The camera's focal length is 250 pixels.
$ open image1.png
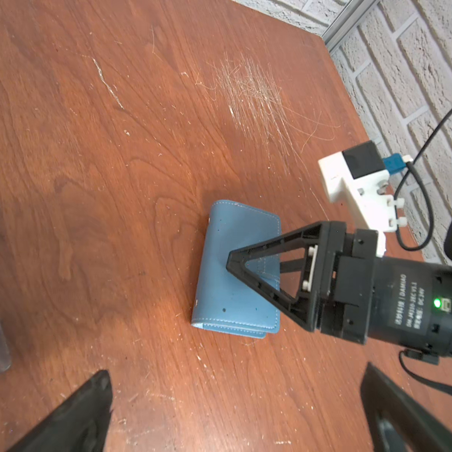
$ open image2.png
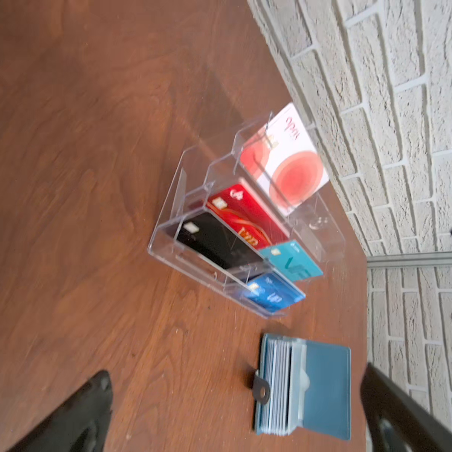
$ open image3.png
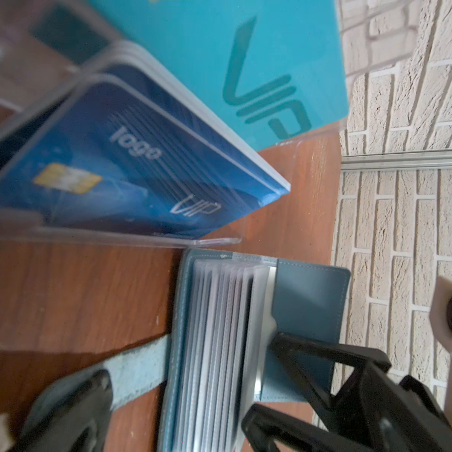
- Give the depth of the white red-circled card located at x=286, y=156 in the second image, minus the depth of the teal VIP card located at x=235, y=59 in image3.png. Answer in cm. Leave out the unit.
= 14.9
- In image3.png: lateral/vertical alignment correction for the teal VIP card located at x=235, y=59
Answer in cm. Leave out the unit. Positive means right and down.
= [0.1, -9.6]
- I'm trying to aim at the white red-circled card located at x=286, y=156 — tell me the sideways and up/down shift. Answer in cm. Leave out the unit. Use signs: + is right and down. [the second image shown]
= [4.4, -4.7]
